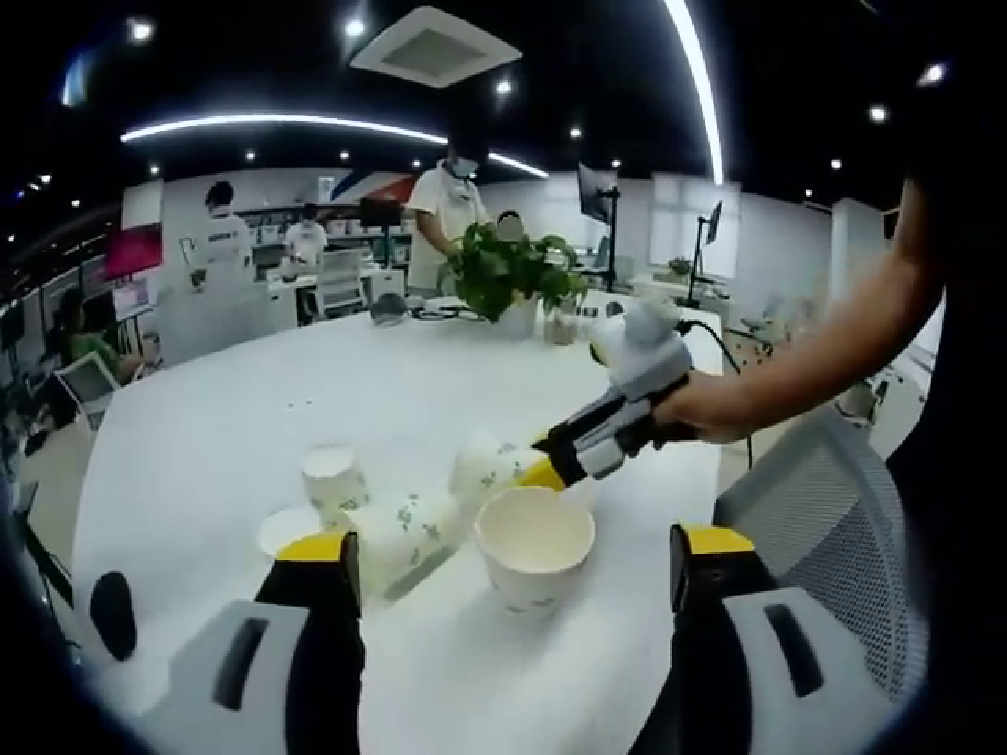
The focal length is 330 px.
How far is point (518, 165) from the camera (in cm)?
514.7
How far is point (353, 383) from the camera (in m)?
0.592
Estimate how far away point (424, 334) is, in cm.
91.1
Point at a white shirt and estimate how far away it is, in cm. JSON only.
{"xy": [442, 195], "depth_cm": 151.5}
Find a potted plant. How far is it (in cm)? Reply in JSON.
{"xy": [501, 276], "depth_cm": 76.4}
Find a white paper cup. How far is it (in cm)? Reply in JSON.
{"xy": [537, 538], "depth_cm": 20.4}
